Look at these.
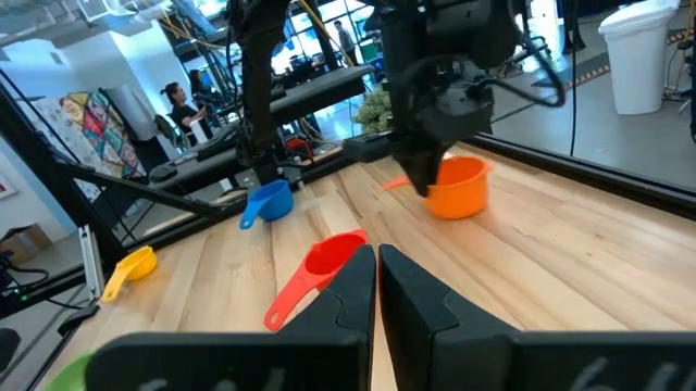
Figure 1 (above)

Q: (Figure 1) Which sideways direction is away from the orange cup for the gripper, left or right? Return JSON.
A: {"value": "left"}
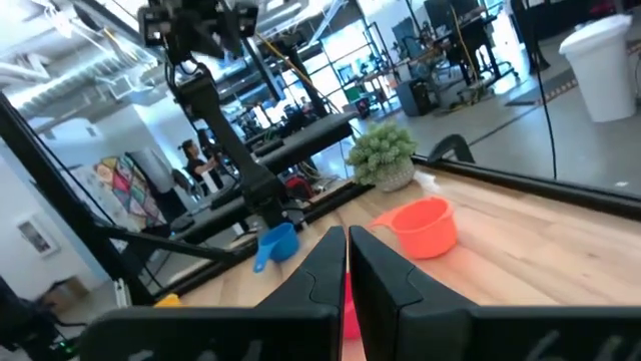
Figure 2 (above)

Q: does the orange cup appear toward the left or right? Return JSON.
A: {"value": "right"}
